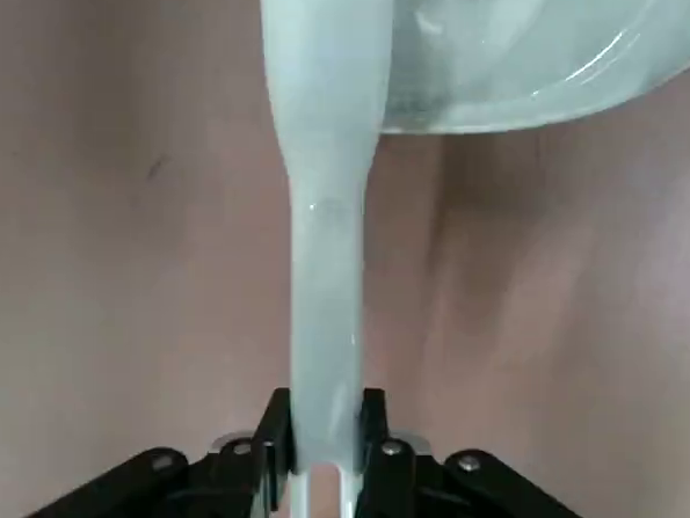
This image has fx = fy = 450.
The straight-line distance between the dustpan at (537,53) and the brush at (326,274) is 12.4 centimetres.
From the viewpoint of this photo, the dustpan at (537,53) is 17.6 centimetres away.
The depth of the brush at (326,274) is 13.7 centimetres.
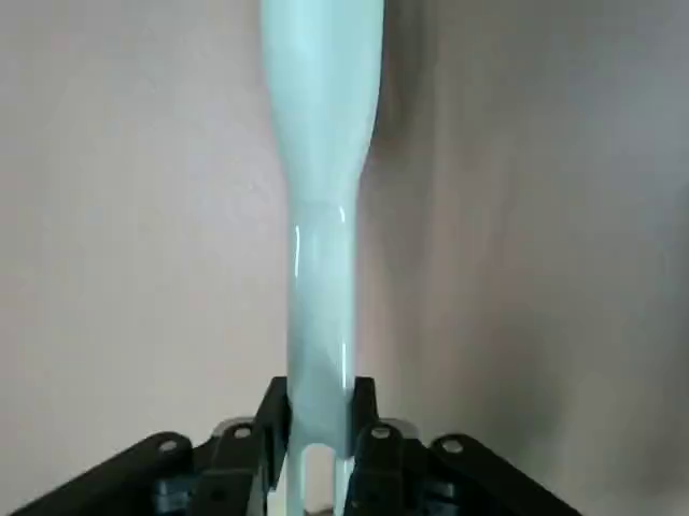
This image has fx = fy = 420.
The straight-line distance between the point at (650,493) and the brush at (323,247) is 55.4 centimetres.
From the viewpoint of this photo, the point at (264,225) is 30.3 centimetres away.
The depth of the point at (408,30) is 24.6 centimetres.
